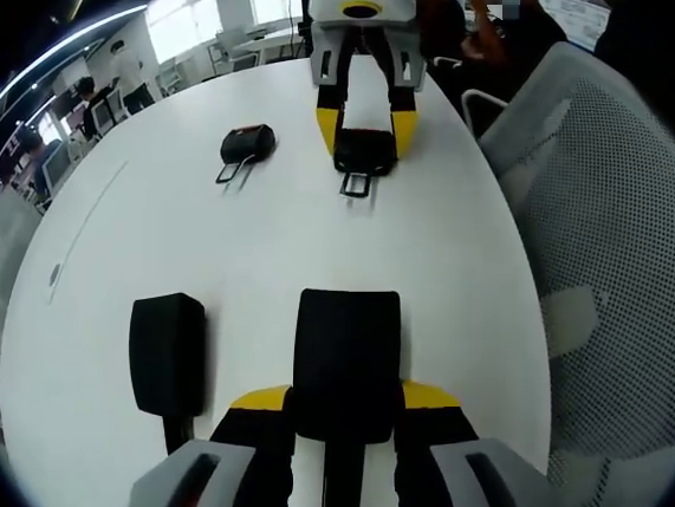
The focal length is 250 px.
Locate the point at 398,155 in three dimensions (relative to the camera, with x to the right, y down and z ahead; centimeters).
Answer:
(5.6, -9.0, 21.2)

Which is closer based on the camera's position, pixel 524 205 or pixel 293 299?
pixel 293 299

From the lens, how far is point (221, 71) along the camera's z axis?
2.837 meters

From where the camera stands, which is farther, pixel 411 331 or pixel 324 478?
pixel 411 331

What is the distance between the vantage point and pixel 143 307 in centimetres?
12.0

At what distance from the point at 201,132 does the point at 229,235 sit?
23.4cm

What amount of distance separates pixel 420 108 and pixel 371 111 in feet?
0.238

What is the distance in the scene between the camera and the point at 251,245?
0.177 metres

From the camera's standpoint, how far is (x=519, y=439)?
8.8 cm

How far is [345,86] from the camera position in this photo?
19.0 centimetres

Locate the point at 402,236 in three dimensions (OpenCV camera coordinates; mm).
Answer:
(46, -12, 172)

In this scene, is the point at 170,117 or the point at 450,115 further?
the point at 170,117

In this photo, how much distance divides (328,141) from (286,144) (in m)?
0.059

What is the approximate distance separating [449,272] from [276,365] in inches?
4.87

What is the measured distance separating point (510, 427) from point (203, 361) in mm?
193

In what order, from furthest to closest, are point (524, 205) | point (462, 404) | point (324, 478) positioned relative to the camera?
point (524, 205) → point (462, 404) → point (324, 478)

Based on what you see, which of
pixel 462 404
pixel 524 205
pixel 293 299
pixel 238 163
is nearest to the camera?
pixel 462 404

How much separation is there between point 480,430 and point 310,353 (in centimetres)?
10.8

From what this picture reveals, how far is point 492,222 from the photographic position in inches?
6.90

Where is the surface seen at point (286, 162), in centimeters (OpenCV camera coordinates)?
(-4.9, -8.9, 22.9)

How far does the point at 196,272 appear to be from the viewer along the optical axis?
0.550 ft

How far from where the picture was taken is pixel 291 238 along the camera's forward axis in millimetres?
178

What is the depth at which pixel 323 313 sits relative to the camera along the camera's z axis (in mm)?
110
